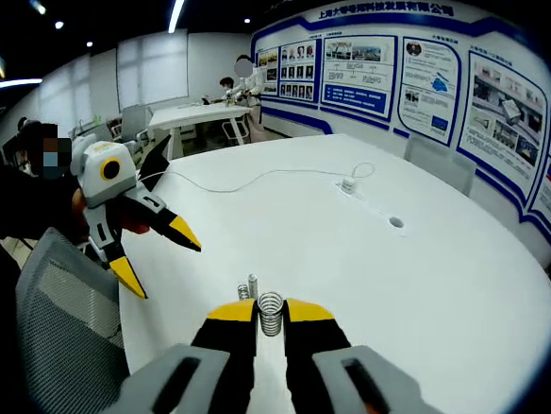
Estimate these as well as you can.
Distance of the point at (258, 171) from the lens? About 0.623 meters
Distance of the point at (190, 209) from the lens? About 0.445 meters
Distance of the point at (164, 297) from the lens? About 0.250 meters
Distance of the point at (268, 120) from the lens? About 4.151 meters
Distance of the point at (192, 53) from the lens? About 3.156 meters
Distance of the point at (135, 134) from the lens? About 2.092 meters
